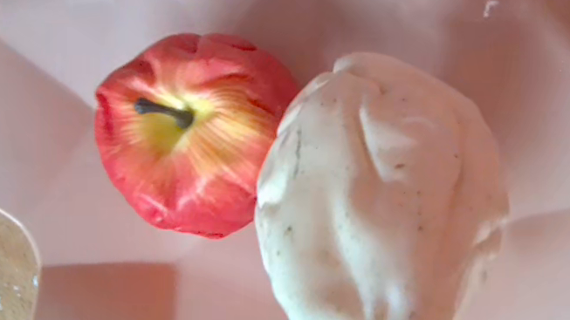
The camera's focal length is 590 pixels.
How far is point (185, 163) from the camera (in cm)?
18.1
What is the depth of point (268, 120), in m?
0.185
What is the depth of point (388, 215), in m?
0.122
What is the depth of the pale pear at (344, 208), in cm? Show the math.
Actual size ≈ 5.1 cm
Opposite edges: (265, 161), (468, 282)
Apparent size = √((468 − 265)² + (282 − 161)²) = 236 px
Depth = focal length × actual size ÷ apparent size = 590 × 5.1 ÷ 236 = 12.8 cm
